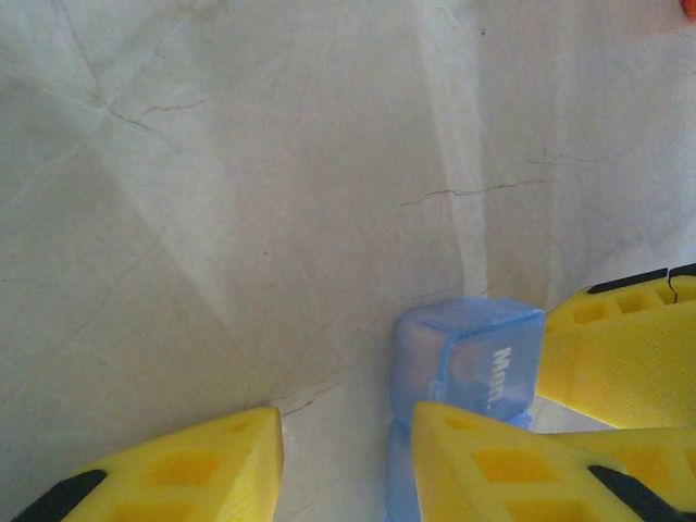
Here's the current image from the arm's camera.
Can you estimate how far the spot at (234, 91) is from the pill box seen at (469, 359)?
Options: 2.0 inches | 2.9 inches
2.9 inches
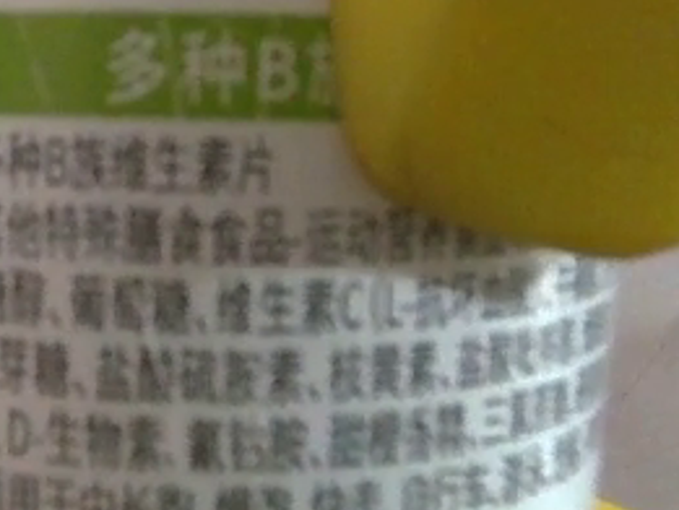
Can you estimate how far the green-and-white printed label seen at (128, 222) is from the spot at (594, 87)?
0.8 inches
